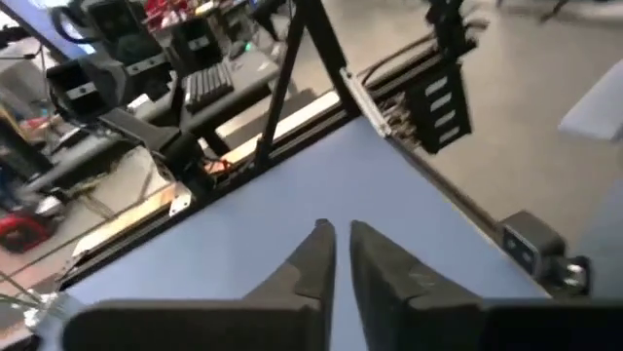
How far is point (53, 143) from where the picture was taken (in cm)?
101.6

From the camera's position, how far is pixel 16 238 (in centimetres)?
320.6

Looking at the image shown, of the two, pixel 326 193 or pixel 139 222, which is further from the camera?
pixel 139 222

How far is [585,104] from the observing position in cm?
62.3

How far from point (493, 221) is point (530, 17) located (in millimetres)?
2867

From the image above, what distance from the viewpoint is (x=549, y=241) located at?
25.8 centimetres

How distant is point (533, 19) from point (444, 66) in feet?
7.990

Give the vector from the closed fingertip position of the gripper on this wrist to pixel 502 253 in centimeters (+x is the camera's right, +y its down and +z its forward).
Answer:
(18.6, 5.9, 21.5)

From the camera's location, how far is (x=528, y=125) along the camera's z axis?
163.5 cm

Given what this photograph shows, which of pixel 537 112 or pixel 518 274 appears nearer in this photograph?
pixel 518 274

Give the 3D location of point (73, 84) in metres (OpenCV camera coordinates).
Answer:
(-0.267, -0.104, 0.345)

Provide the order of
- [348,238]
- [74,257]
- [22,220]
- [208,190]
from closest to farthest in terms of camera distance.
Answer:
[348,238]
[208,190]
[74,257]
[22,220]

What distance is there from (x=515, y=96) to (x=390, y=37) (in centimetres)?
152.1

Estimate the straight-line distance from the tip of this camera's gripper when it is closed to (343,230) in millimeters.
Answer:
341

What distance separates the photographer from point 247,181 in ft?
2.149

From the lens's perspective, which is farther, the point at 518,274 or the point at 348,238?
the point at 348,238

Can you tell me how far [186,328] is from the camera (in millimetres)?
35

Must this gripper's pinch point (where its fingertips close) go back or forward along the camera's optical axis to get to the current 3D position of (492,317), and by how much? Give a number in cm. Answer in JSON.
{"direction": "back", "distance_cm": 7.5}

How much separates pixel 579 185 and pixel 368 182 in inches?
50.16

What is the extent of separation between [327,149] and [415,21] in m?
2.981

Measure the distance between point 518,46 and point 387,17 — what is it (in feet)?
5.362

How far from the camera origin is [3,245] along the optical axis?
320.3cm

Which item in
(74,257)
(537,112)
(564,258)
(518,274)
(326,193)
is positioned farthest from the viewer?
(537,112)

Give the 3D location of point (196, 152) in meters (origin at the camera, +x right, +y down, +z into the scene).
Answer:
(-0.230, -0.050, 0.613)

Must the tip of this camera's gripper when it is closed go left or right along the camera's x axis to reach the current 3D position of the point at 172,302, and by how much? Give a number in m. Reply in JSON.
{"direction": "left", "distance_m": 0.026}

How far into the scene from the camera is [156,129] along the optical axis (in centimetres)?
58.1

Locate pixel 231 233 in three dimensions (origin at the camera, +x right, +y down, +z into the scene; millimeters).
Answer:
(-146, 96, 552)
